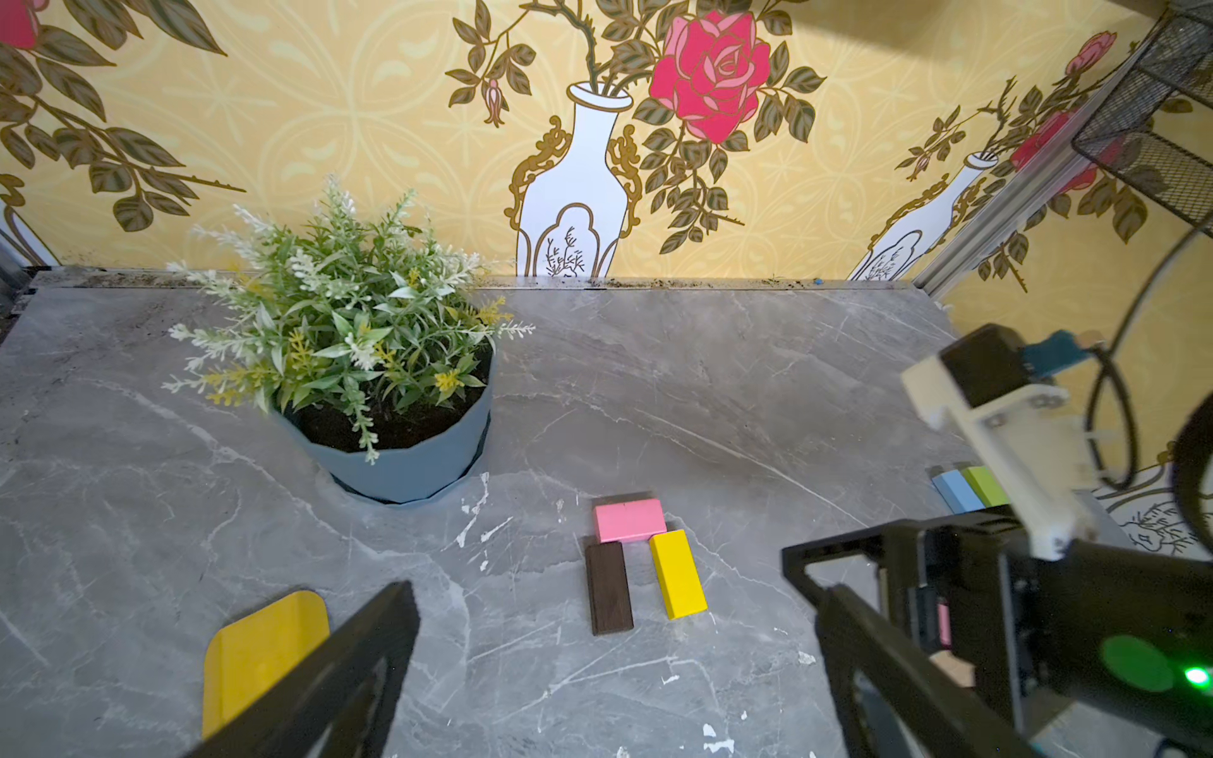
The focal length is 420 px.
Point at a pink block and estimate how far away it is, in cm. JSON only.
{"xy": [629, 522], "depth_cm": 36.4}
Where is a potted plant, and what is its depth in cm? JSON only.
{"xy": [356, 340], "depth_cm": 20.5}
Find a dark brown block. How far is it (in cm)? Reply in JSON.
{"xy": [604, 556], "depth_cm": 34.3}
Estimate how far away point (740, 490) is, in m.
0.42
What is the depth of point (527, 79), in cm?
37.9
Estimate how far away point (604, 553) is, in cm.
34.5
